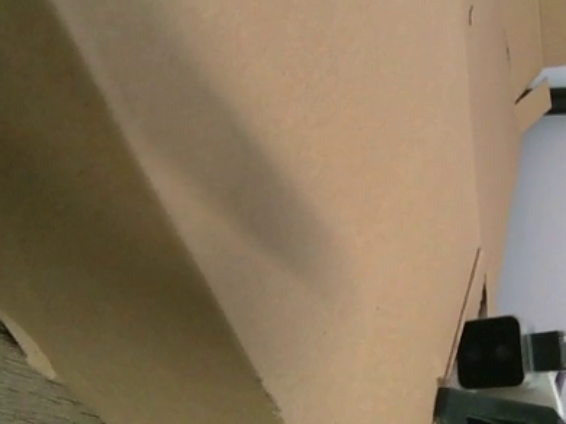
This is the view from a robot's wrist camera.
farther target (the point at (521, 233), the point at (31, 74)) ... point at (521, 233)
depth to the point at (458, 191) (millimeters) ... 243
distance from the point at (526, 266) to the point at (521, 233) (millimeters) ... 50
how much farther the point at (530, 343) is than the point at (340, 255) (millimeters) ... 174
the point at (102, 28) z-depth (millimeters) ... 71
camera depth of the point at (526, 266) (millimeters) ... 744
